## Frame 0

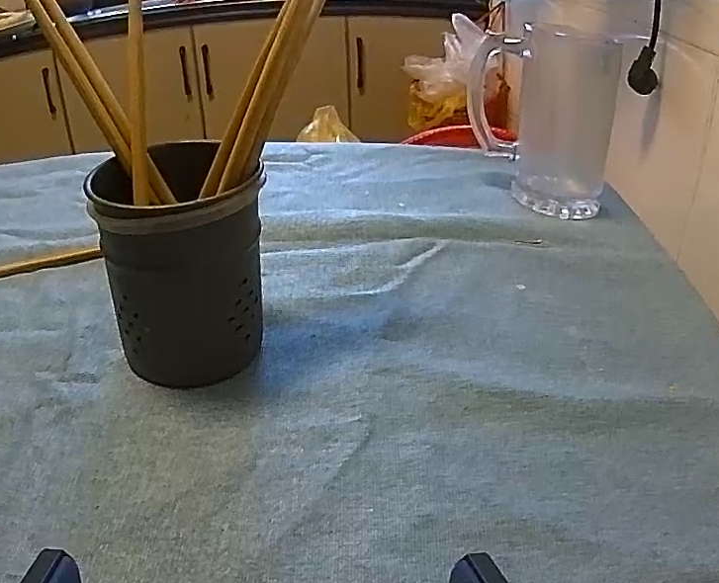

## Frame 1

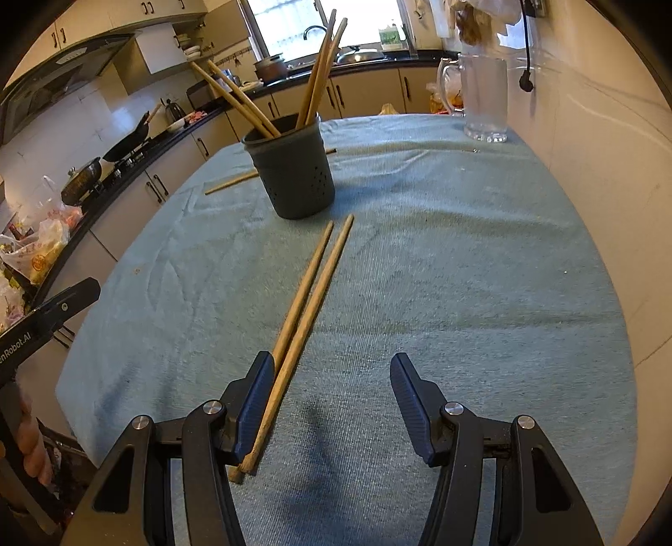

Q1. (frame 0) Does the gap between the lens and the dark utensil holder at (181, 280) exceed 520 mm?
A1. No

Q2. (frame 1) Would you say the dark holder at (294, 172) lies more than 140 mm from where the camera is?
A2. Yes

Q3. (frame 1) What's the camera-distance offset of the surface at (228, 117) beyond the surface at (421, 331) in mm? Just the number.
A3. 1137

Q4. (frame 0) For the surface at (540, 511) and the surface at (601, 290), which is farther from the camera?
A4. surface at (601, 290)

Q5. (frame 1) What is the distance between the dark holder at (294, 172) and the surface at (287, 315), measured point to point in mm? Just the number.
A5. 136

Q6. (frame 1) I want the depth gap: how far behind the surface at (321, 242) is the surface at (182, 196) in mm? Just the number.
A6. 198

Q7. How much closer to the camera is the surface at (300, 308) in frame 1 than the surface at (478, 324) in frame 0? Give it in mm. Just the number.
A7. 143

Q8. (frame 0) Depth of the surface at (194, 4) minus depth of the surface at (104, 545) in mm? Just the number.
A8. 1150

